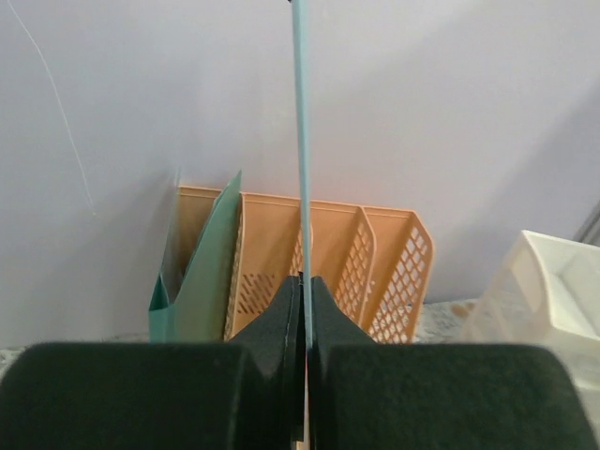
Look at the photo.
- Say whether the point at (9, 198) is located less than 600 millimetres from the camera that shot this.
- Yes.
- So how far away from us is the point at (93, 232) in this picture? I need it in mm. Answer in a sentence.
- From the viewpoint of this photo, the point at (93, 232) is 502 millimetres away.
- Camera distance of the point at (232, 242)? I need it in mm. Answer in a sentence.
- The point at (232, 242) appears at a camera distance of 523 millimetres.
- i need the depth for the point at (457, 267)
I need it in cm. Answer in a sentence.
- The point at (457, 267) sits 79.6 centimetres from the camera.
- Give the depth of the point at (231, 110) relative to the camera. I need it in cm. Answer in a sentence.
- In camera coordinates, the point at (231, 110) has a depth of 47.0 centimetres.
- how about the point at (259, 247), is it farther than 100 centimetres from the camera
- No.
